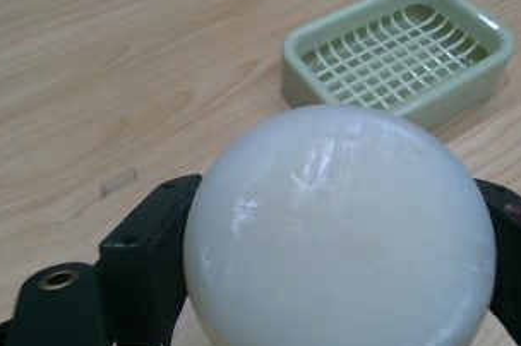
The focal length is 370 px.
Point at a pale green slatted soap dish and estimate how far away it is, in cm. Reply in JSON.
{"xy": [405, 53], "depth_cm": 22.6}
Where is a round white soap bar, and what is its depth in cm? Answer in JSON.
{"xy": [340, 250], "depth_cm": 7.0}
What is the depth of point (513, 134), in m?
0.216
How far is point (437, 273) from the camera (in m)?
0.069
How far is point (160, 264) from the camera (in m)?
0.071
